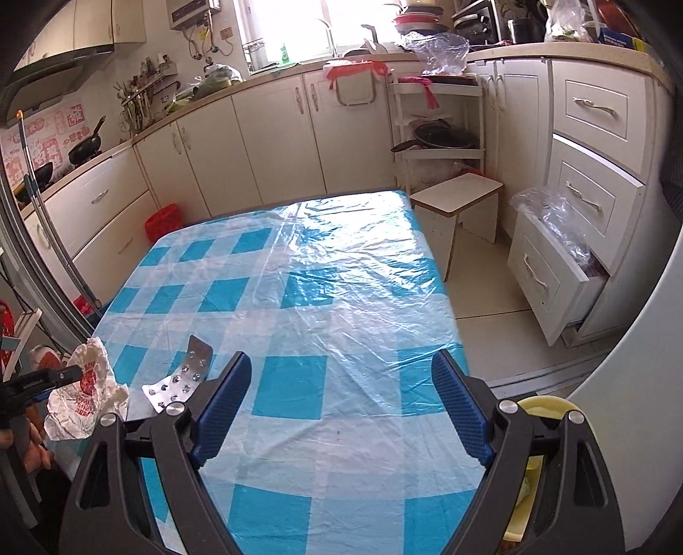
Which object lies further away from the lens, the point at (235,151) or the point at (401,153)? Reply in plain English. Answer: Of the point at (235,151) and the point at (401,153), the more distant from the viewpoint is the point at (235,151).
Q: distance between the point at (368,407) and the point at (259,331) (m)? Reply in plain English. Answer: The point at (368,407) and the point at (259,331) sit about 0.129 m from each other.
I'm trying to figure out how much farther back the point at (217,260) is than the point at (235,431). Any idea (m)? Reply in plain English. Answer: The point at (217,260) sits deeper in the scene than the point at (235,431), by 0.192 m.
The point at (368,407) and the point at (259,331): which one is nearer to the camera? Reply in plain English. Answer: Depth-wise, of the point at (368,407) and the point at (259,331), the nearer is the point at (368,407).
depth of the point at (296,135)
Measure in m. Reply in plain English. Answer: The range from the camera to the point at (296,135) is 1.127 m.
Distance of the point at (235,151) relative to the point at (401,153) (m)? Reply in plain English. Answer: The distance from the point at (401,153) to the point at (235,151) is 0.860 m.
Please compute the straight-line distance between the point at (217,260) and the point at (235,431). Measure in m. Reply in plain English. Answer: The real-world distance between the point at (217,260) and the point at (235,431) is approximately 0.264 m.
